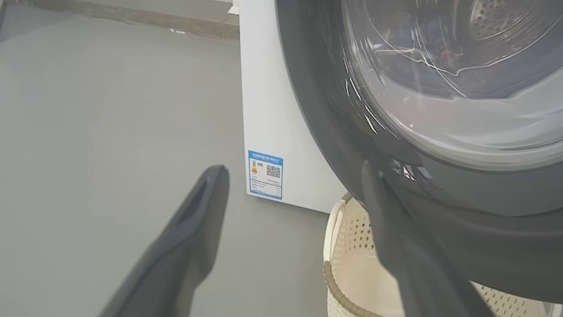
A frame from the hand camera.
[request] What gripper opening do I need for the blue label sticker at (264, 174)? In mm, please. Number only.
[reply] 71
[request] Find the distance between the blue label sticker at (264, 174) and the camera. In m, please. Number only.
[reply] 0.668
